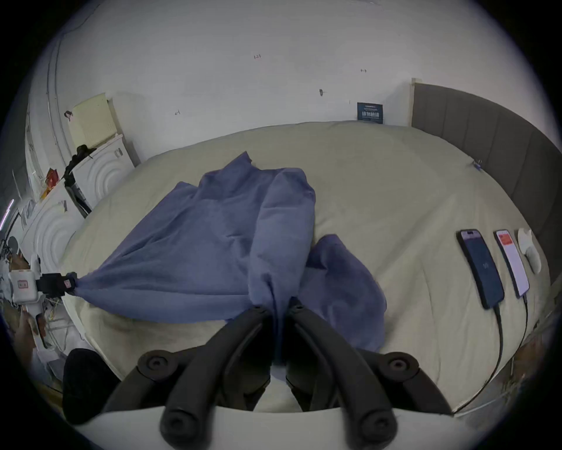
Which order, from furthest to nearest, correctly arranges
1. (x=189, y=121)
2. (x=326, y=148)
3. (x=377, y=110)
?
(x=189, y=121), (x=377, y=110), (x=326, y=148)

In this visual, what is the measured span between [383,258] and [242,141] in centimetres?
71.1

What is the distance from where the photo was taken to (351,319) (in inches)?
5.43

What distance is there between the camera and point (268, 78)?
722mm

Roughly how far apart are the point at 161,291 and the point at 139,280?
57 mm

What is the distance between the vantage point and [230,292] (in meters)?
0.17

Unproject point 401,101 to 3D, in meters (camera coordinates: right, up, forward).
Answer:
(0.768, 0.793, 0.678)

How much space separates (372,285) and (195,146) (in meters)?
1.10

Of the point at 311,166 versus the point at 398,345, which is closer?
the point at 398,345

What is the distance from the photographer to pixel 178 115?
87.2 cm

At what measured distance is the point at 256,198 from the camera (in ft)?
0.91

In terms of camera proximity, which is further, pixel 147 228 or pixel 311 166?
pixel 311 166

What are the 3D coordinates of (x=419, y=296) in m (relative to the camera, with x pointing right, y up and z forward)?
(0.166, -0.085, 0.142)

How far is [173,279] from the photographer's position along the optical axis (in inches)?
7.58

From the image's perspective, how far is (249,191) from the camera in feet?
0.98

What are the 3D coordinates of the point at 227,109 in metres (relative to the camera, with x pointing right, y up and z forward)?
(-0.342, 0.740, 0.860)

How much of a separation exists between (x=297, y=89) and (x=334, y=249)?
3.278 ft

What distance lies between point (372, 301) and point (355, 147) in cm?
46.0

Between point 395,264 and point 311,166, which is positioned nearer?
point 395,264

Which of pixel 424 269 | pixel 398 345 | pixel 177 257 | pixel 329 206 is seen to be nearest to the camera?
pixel 398 345

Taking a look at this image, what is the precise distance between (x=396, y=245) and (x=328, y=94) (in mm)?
984

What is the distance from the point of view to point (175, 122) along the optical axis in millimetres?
911

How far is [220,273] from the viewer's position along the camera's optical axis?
0.639 ft
